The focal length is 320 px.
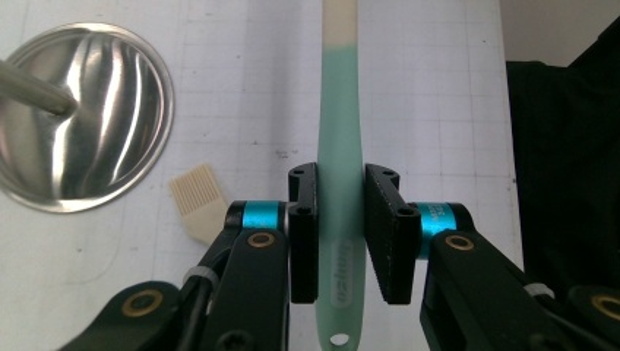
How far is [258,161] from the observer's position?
0.23 metres

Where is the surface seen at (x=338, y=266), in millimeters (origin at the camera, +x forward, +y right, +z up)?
(91, 8, -26)

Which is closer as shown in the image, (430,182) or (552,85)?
(430,182)

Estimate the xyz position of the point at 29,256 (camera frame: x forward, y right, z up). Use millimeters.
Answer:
(221, -196, -57)

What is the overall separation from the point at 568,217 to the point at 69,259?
0.43 m

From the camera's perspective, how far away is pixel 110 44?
23.9 cm

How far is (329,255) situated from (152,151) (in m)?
0.18

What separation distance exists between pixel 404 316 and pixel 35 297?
249mm

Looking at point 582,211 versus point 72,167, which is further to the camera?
point 582,211

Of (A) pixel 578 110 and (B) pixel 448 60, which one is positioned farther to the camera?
(A) pixel 578 110

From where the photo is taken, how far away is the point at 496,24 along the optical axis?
0.24 meters

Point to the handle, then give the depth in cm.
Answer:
(339,146), 9.5 cm

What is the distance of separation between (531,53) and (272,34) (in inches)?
38.30

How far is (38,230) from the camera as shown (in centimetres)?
22.4

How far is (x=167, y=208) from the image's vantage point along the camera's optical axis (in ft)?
0.73

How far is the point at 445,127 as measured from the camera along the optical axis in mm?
226

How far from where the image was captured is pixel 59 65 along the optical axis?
0.24 metres

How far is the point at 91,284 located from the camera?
0.22 m
